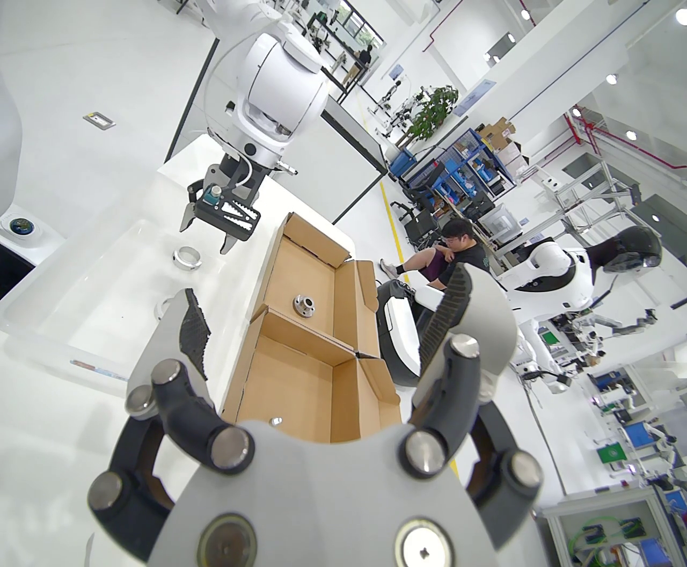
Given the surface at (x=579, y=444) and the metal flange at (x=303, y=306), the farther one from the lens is the surface at (x=579, y=444).
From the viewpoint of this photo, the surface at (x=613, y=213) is 13.0 feet away.
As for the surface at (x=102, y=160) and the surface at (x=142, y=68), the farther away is the surface at (x=142, y=68).
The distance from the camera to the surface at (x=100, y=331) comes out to 1.1 feet.
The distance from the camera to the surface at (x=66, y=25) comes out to 5.8 feet.
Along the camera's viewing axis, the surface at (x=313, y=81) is 1.0 feet out.
